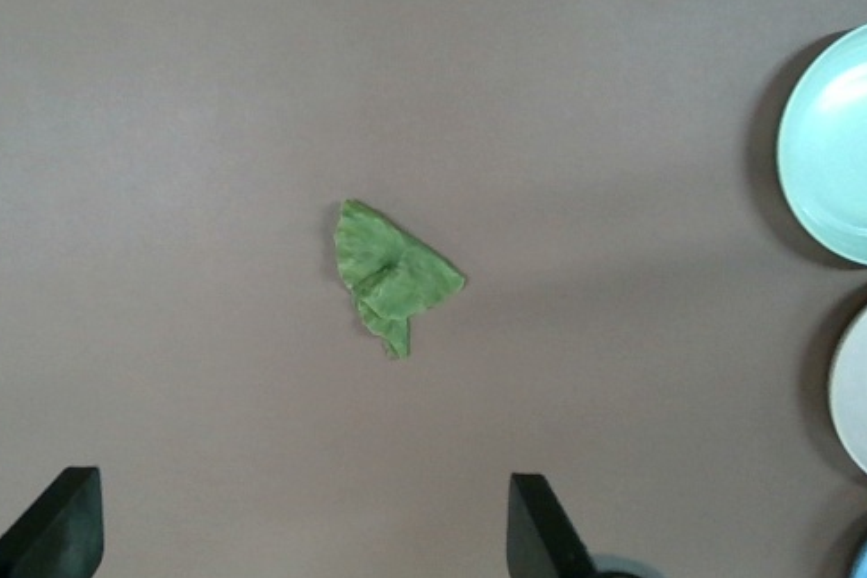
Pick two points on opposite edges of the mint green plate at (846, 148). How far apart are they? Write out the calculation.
Actual size ≈ 17.7 cm
Opposite edges: (846, 34), (846, 257)
Apparent size = 257 - 34 = 223 px
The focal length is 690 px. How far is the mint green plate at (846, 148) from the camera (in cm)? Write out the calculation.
Depth = focal length · actual size / apparent size = 690 · 17.7 / 223 = 54.8 cm
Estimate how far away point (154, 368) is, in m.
0.595
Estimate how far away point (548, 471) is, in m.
0.598
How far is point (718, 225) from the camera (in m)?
0.574
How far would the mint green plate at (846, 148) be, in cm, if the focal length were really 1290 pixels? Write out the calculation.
Depth = focal length · actual size / apparent size = 1290 · 17.7 / 223 = 102.4 cm
